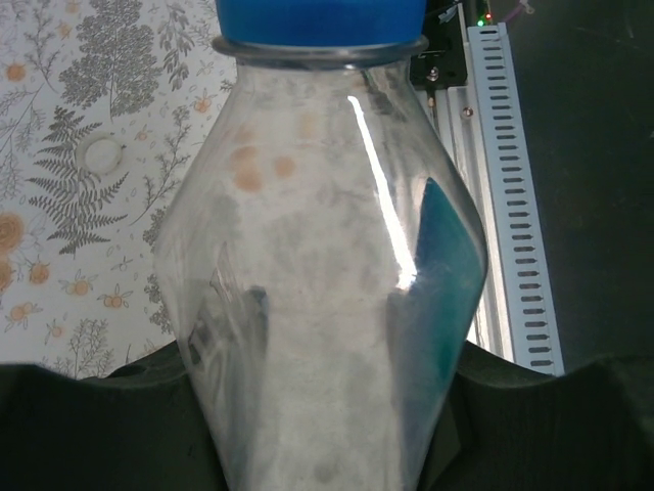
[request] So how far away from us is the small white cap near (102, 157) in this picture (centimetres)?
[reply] I'd estimate 39 centimetres.
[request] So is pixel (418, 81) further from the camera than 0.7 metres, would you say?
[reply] No.
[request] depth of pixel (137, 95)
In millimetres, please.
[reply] Roughly 407 millimetres from the viewpoint.
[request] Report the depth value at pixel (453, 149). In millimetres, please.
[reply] Close to 384 millimetres.
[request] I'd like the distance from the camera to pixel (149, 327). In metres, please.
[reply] About 0.35 metres.
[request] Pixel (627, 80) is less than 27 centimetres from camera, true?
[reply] No.
